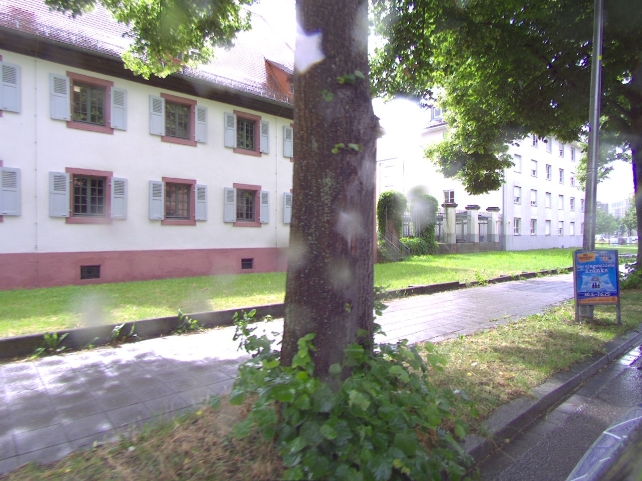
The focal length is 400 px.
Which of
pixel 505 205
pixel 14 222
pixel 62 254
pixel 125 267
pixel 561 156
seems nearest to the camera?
pixel 14 222

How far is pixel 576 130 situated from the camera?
15.5 metres

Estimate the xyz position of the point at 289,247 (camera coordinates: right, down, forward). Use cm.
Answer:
(-148, 34, 1847)

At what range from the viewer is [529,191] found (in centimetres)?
3760

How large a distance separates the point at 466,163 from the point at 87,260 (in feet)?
44.4

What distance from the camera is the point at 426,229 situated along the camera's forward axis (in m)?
26.2

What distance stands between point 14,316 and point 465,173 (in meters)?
14.7

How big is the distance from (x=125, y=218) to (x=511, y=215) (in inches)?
1237

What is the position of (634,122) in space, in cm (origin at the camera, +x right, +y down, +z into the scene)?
(836, -304, 1116)

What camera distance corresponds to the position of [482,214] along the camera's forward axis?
32.9 meters

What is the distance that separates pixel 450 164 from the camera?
591 inches

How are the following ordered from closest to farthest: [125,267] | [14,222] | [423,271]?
[14,222], [125,267], [423,271]

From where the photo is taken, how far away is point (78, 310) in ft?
22.5

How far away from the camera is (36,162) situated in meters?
11.7

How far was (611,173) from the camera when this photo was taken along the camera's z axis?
19.0 meters

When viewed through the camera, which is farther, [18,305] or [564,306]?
[564,306]

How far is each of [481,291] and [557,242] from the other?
38.2 metres

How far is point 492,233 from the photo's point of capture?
33337 millimetres

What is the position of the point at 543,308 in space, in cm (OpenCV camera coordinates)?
(446, 130, 832)

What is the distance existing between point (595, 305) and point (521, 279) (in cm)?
659

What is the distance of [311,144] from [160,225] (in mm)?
13083

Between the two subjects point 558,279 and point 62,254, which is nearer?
point 62,254

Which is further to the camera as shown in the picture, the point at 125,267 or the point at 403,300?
the point at 125,267
